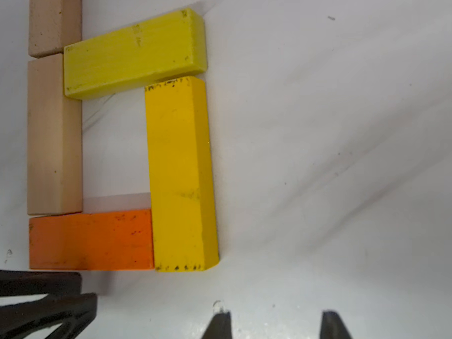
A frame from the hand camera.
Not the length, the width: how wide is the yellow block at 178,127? Approximately 3.3 centimeters.
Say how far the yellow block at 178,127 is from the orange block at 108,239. Straight line: 7.1 centimeters.
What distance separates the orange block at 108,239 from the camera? The orange block at 108,239 sits about 18.3 centimeters away.
